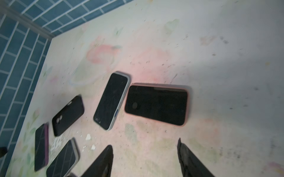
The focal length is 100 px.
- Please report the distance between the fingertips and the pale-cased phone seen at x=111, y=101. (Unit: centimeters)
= 21
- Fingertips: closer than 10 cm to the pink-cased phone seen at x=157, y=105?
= No
